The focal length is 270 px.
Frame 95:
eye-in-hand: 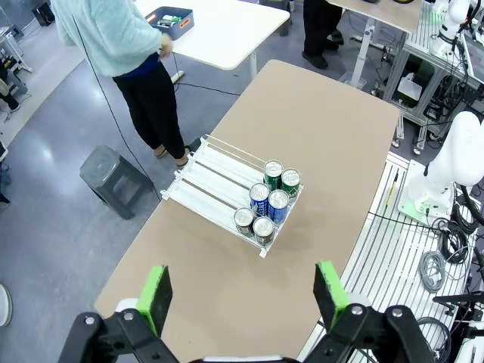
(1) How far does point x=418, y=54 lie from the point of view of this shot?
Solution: 1.37 m
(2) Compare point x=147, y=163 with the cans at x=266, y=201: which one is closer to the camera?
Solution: the cans at x=266, y=201
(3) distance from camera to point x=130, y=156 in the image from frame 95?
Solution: 2.04 m
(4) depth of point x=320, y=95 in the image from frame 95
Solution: 1.00 m
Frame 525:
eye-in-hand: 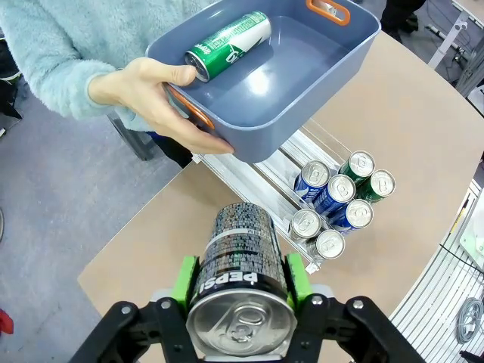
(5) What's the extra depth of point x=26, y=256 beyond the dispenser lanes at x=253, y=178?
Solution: 0.84 m
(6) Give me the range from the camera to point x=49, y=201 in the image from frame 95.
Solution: 1.92 m
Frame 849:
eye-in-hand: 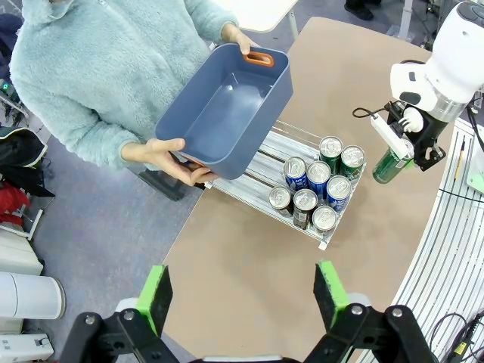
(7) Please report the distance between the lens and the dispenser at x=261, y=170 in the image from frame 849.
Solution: 0.75 m
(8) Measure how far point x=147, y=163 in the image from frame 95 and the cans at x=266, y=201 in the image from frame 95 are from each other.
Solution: 1.55 m
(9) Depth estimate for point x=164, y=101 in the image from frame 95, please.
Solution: 1.33 m
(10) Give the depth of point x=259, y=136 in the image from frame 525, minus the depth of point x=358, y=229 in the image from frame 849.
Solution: -0.35 m
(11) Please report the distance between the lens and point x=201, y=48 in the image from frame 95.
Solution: 1.19 m
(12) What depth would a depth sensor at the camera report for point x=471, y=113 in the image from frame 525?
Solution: 0.65 m
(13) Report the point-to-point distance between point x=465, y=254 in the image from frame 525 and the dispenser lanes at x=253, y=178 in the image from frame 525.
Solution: 0.74 m
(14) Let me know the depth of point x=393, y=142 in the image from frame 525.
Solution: 0.63 m
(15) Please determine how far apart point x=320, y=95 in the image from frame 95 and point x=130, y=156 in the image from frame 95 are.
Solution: 1.60 m
